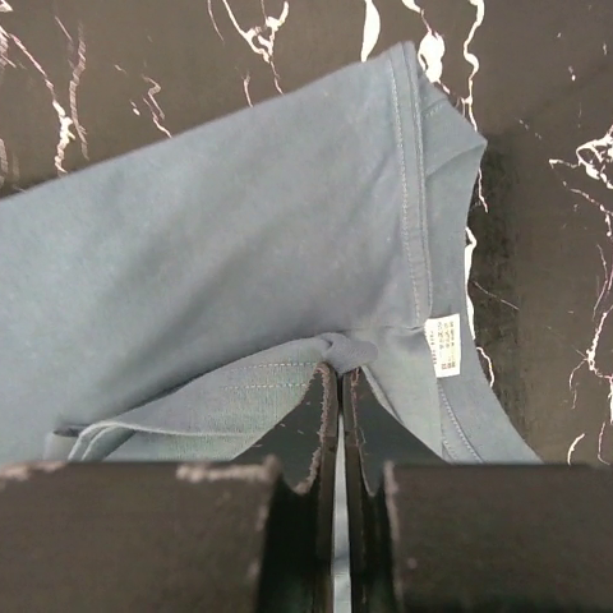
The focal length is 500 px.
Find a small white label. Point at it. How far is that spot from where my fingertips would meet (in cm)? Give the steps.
Where the fingertips would meet: at (340, 377), depth ~ 14.9 cm
Small white label: at (445, 328), depth ~ 21.3 cm
Ahead = object depth - fingertip depth = 21.3 - 14.9 = 6.4 cm
Right of the fingertips ~ 4.4 cm
Down from the fingertips ~ -1.2 cm
Distance = sqrt(ahead**2 + right**2 + down**2) = sqrt(6.4**2 + 4.4**2 + (-1.2)**2) = 7.9 cm
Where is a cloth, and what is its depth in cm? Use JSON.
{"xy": [143, 307], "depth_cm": 20.6}
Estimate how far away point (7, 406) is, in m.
0.208
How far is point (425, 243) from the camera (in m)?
0.211
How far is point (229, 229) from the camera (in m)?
0.208
